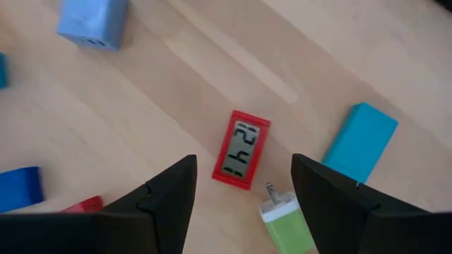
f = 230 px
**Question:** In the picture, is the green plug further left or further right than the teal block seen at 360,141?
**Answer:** Left

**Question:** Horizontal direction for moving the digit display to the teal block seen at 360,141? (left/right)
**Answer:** Right

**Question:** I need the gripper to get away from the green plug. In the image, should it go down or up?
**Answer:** Up

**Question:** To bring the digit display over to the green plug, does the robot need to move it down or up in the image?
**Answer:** Down

